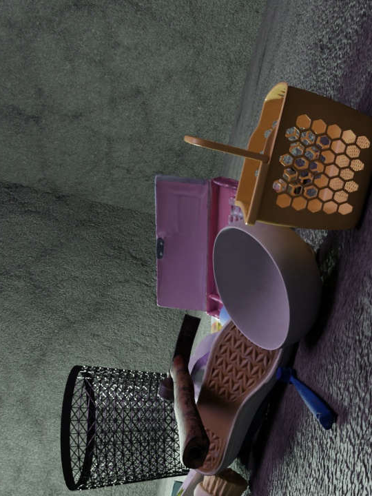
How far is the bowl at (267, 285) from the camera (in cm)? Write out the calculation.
Opposite edges: (267, 223), (267, 349)
True size across the view ≈ 12.8 cm
Size in pixels = 349 − 223 = 126 px
Focal length ≈ 630 px
Depth = focal length × true size ÷ size in pixels = 630 × 12.8 ÷ 126 = 64.0 cm
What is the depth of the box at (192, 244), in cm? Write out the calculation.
Opposite edges: (196, 179), (192, 311)
True size across the view ≈ 20.3 cm
Size in pixels = √((196 − 192)² + (311 − 179)²) = 132 px
Depth = focal length × true size ÷ size in pixels = 630 × 20.3 ÷ 132 = 96.9 cm
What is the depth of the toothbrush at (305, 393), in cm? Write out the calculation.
Opposite edges: (279, 368), (333, 424)
True size across the view ≈ 7.3 cm
Size in pixels = √((333 − 279)² + (424 − 368)²) = 78 px
Depth = focal length × true size ÷ size in pixels = 630 × 7.3 ÷ 78 = 59.0 cm
